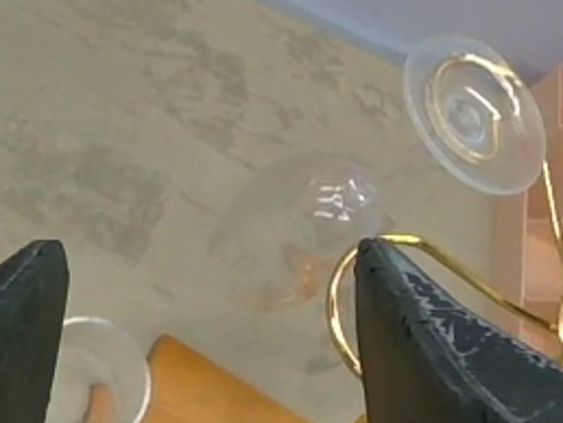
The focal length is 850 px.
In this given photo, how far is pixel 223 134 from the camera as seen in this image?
703mm

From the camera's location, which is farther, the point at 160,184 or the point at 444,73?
the point at 160,184

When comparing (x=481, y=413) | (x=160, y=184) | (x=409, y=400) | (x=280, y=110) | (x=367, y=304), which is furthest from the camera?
(x=280, y=110)

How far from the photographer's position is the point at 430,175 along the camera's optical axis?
80.2cm

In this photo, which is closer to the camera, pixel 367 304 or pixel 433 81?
pixel 367 304

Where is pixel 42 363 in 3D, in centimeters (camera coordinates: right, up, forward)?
(-3.6, -2.3, 13.0)

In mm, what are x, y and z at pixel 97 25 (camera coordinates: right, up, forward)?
(-153, 154, 686)

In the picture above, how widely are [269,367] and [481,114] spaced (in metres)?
0.350

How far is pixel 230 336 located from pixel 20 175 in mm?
190

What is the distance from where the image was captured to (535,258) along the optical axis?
78.0cm

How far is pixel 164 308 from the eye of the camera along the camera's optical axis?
2.006 feet

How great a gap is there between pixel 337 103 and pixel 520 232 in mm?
203

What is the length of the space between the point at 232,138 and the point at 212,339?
0.174 m

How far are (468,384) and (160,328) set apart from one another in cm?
53.0

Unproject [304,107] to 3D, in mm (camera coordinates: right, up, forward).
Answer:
(20, 94, 760)

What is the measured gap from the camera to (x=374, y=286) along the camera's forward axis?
0.427ft

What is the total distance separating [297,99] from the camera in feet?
2.492

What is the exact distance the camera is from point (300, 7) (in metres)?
0.813

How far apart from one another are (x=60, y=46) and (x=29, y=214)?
0.150 metres

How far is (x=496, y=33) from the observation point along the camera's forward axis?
84.2 cm

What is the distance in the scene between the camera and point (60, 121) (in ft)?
2.072

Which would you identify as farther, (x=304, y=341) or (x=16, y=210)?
(x=304, y=341)

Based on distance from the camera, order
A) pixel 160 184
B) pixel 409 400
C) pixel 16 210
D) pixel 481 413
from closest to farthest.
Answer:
pixel 481 413
pixel 409 400
pixel 16 210
pixel 160 184
